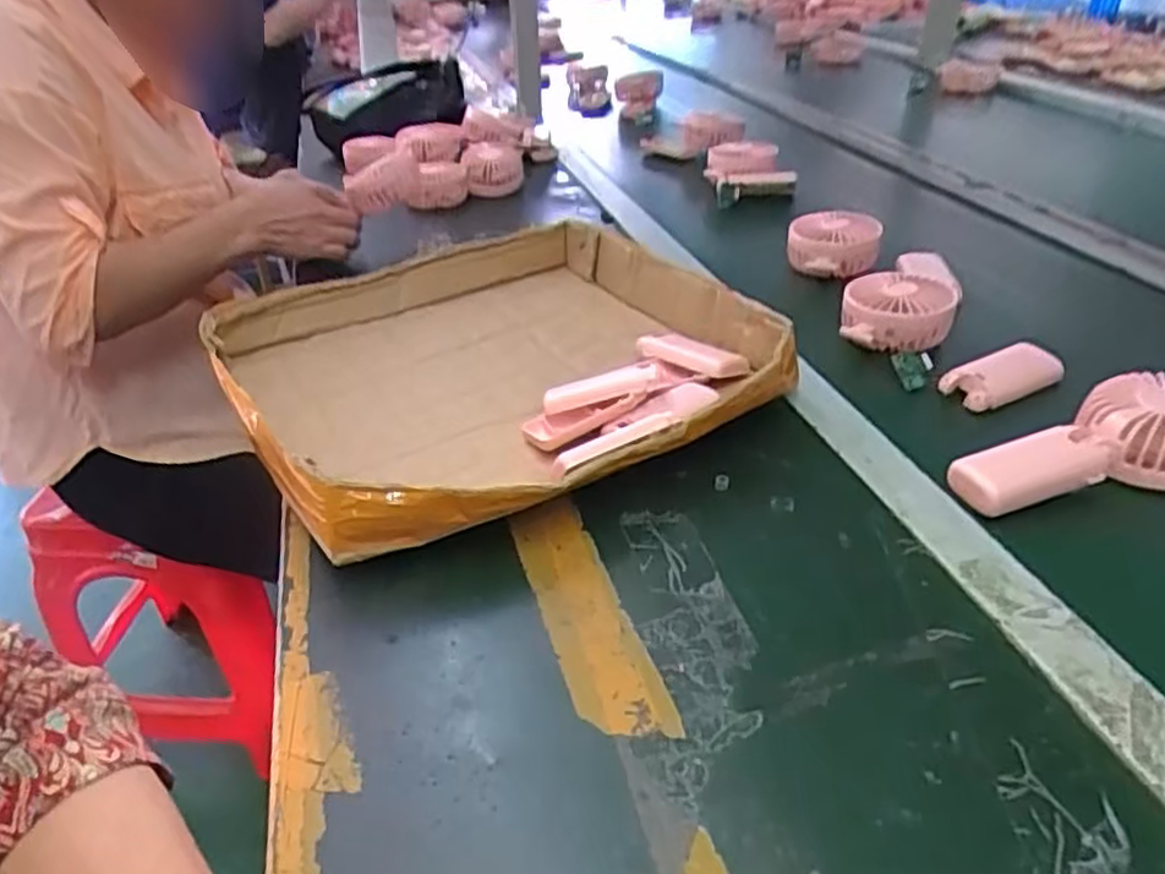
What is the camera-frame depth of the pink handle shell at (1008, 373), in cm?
63.4
